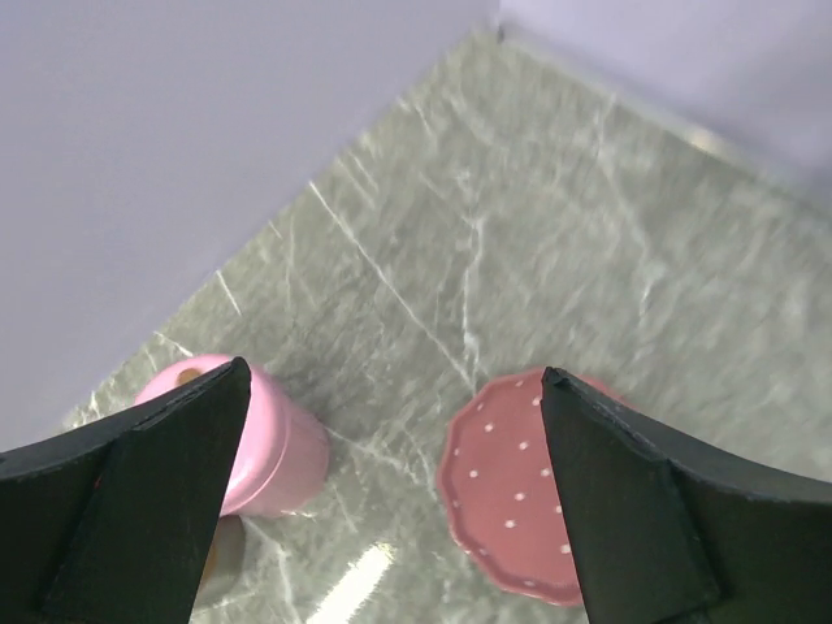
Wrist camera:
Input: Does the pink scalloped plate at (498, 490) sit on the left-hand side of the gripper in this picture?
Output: Nope.
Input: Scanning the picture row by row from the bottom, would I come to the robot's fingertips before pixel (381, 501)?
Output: Nope.
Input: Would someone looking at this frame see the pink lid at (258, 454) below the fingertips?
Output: Yep.
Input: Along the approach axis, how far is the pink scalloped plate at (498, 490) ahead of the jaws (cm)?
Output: 8.7 centimeters.
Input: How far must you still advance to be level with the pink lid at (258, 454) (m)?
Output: 0.057 meters.
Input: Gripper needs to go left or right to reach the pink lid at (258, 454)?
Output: Left.
